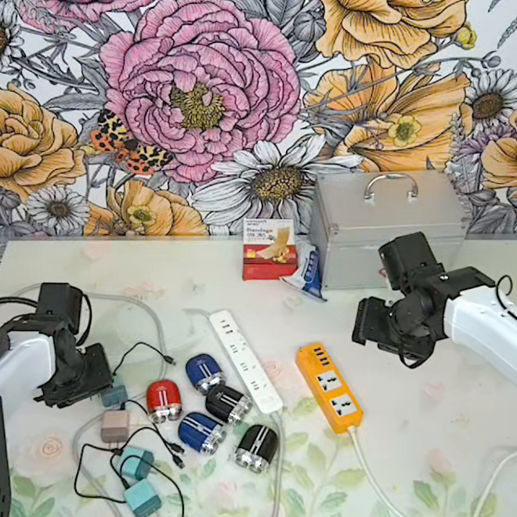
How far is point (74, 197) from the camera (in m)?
1.196
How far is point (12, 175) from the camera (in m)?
1.159
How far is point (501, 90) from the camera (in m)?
1.021
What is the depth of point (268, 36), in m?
0.947
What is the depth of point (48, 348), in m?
0.679
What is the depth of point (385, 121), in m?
1.062
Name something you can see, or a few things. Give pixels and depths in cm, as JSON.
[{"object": "white orange-strip cable", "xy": [357, 450], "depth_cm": 93.5}]
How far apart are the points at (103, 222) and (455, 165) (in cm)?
71.3
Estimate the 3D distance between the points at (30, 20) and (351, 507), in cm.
89.3
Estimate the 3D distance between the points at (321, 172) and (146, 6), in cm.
43.2
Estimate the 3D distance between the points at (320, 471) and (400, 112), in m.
0.631
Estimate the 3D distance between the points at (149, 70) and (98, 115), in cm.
13.4
